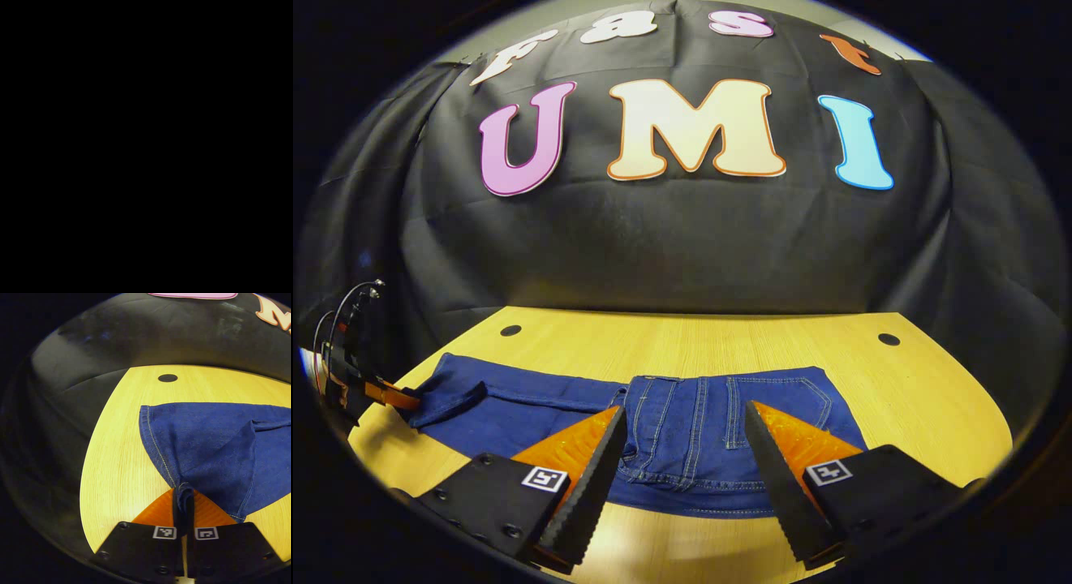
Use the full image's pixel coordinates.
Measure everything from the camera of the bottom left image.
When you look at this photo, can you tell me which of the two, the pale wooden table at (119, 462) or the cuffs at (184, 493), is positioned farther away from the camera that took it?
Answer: The pale wooden table is the more distant one.
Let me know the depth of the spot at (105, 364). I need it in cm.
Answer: Estimated at 38.5 centimetres.
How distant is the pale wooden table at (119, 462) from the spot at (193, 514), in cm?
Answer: Straight line: 13.8 centimetres.
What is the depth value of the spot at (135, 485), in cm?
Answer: Depth: 16.7 centimetres.
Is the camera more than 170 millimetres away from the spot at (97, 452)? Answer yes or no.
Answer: Yes.
